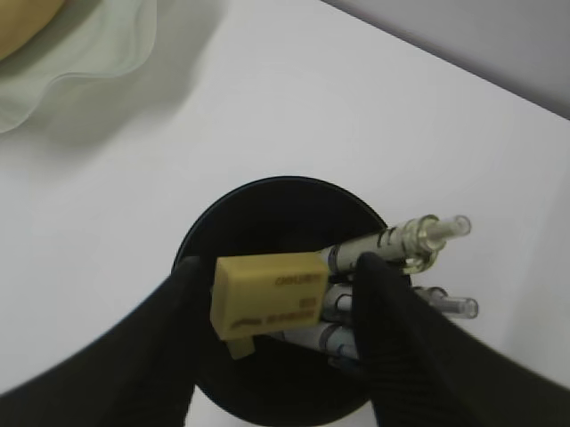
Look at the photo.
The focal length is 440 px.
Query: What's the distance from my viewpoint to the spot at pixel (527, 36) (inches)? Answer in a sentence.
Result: The camera is separated from the spot at pixel (527, 36) by 9.5 inches.
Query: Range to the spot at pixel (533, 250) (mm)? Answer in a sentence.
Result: From where the picture was taken, the spot at pixel (533, 250) is about 246 millimetres away.
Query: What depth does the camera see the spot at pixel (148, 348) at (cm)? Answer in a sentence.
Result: The estimated depth of the spot at pixel (148, 348) from the camera is 7.6 centimetres.
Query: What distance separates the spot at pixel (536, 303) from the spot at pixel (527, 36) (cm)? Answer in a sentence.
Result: The Euclidean distance from the spot at pixel (536, 303) to the spot at pixel (527, 36) measures 14.6 centimetres.
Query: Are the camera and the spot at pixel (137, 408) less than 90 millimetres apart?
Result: yes
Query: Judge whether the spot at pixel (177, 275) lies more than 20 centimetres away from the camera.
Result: no
